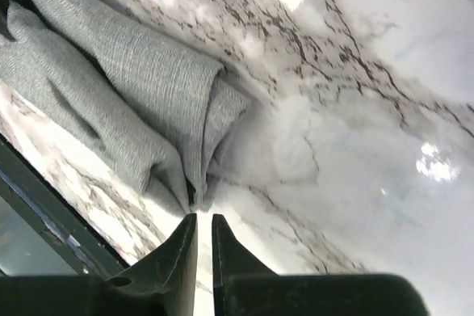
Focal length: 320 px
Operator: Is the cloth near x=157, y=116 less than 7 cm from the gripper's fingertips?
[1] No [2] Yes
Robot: 2
